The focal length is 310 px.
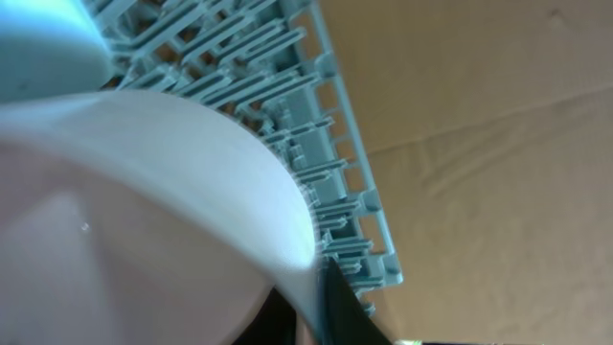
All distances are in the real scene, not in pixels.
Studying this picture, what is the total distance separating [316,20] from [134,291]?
0.37 m

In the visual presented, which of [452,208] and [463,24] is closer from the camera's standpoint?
[463,24]

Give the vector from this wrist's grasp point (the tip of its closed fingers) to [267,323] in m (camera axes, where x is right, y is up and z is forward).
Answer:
(-0.007, 0.004, -0.033)

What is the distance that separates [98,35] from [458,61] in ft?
1.56

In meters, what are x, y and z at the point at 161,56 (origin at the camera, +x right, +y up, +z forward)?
(-0.127, 0.103, 0.276)

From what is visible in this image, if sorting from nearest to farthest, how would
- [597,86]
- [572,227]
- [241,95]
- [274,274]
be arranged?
[274,274] → [241,95] → [597,86] → [572,227]

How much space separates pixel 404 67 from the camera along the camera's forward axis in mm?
522

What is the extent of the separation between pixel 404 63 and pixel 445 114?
0.357 ft

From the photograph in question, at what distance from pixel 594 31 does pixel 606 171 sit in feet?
0.63

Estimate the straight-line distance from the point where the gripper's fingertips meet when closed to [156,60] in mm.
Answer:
254

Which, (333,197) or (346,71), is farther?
(346,71)

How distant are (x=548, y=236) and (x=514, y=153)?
14.4 centimetres

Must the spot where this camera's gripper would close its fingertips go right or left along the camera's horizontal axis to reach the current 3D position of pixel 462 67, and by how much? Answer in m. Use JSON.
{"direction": "right", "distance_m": 0.248}

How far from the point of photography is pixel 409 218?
58.2cm

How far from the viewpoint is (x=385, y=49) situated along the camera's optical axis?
1.737ft

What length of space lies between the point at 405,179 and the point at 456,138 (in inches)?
4.37

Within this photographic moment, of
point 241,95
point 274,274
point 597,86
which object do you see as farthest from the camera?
point 597,86

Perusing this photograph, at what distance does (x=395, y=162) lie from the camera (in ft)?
1.86

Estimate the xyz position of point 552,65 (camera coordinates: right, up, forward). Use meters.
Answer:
(0.349, 0.148, 0.432)

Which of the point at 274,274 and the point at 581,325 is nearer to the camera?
the point at 274,274

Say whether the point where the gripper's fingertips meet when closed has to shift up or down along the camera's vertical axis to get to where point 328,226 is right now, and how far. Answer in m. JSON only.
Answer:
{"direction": "down", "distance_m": 0.042}

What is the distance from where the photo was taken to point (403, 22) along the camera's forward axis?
50.6 centimetres

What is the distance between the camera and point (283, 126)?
0.42m

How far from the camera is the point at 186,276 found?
140 mm

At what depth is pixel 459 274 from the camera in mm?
567

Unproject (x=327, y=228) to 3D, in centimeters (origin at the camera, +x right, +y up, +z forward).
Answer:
(3.2, -7.9, 43.0)

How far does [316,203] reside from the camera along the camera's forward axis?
0.43m
